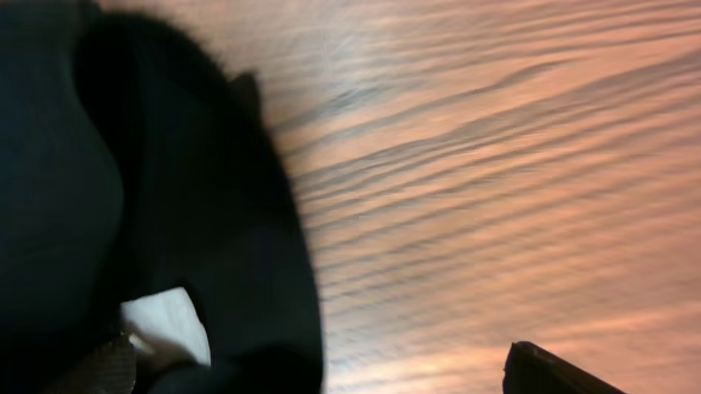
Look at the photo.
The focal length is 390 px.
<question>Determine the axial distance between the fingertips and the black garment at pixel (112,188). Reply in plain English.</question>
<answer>To be level with the black garment at pixel (112,188), the gripper must still advance 7.2 centimeters.</answer>
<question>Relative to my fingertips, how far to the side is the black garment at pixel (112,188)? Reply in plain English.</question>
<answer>The arm's lateral step to align the jaws with the black garment at pixel (112,188) is 8.2 centimeters to the left.</answer>
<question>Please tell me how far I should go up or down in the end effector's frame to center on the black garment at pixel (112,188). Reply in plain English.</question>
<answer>The up/down move of the end effector in its own frame that lines it up with the black garment at pixel (112,188) is 1.5 centimeters up.</answer>
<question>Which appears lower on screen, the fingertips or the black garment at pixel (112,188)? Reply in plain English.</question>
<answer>The fingertips are lower in the photo.</answer>
